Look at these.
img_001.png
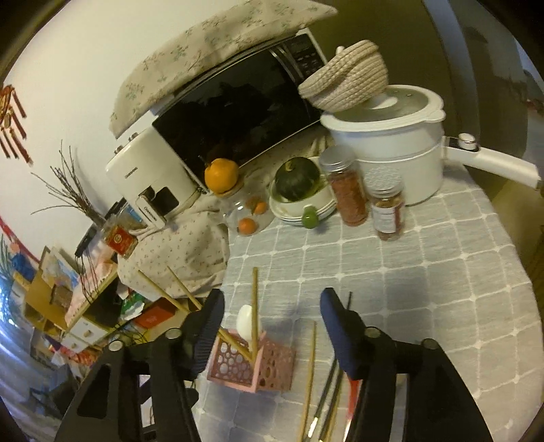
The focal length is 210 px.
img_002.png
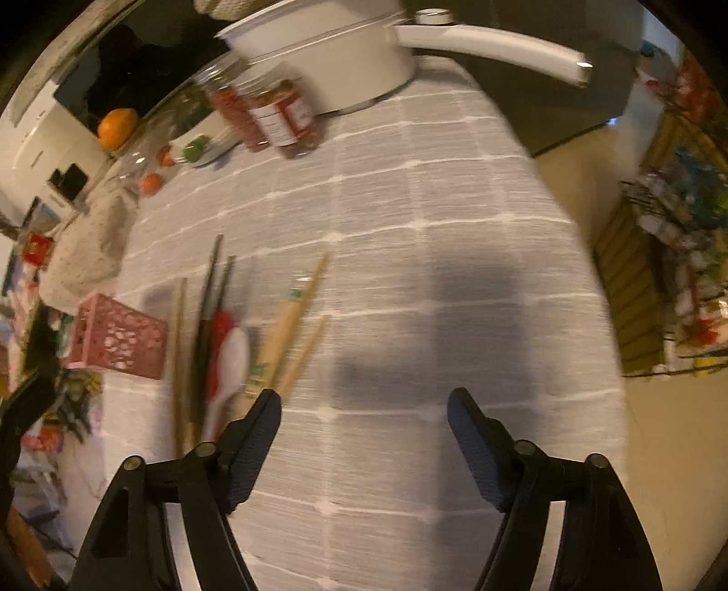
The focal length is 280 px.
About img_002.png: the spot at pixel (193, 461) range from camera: 6cm
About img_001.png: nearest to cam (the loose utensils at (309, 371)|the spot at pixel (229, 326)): the loose utensils at (309, 371)
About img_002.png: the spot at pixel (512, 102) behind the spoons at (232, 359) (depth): 15cm
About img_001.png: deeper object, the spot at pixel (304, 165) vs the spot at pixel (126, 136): the spot at pixel (126, 136)
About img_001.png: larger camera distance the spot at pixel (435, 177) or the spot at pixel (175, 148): the spot at pixel (175, 148)
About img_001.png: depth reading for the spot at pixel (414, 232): 30cm
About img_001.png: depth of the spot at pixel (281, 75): 39cm
